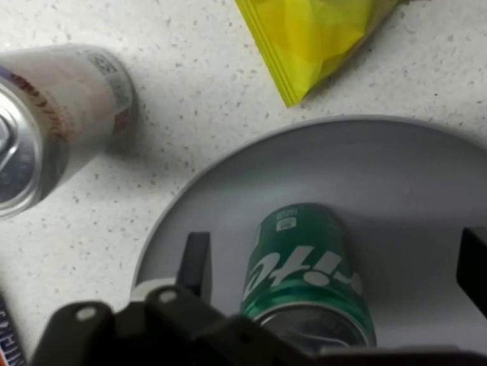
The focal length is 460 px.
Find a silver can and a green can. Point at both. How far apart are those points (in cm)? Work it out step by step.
Silver can: at (11, 128), depth: about 15.3 cm
Green can: at (307, 278), depth: about 18.2 cm
Gap in the image plane: about 11.6 cm
Depth gap = 18.2 - 15.3 = 2.9 cm
Straight-line distance = sqrt(gap in the image plane^2 + depth gap^2) = sqrt(11.6^2 + 2.9^2) = 12.0 cm
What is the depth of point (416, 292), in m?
0.284
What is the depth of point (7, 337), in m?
0.299
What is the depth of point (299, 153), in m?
0.251
